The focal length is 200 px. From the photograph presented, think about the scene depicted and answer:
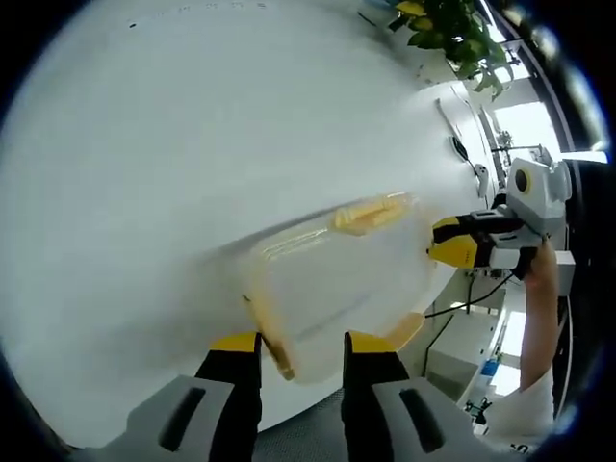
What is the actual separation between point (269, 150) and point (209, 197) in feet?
0.23

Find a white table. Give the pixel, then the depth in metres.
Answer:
[173,163], 0.133 metres

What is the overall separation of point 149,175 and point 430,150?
44.3cm

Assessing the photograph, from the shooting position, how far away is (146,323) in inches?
4.71

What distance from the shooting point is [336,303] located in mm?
191

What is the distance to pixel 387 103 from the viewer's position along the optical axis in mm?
262

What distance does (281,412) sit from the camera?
176 millimetres

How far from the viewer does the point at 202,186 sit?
146 millimetres

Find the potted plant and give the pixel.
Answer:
[452,34]

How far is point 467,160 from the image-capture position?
1.460 feet

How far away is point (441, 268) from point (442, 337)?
211.1 cm

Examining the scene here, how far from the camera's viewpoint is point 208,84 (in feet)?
0.46

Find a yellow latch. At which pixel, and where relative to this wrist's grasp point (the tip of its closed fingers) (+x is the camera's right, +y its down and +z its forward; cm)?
[271, 342], offset (-1.8, 1.2, -1.4)

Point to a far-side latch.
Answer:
(372, 214)

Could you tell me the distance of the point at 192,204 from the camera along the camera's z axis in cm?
14.3

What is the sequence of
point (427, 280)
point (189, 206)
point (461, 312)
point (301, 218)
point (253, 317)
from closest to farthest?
point (189, 206) → point (253, 317) → point (301, 218) → point (427, 280) → point (461, 312)

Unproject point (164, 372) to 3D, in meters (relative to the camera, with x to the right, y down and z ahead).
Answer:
(-0.130, 0.124, 0.121)

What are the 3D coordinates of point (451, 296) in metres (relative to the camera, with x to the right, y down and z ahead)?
(1.847, 0.744, 2.009)

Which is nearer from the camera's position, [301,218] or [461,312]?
[301,218]

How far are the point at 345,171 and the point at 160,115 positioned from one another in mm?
200

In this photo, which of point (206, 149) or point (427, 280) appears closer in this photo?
point (206, 149)
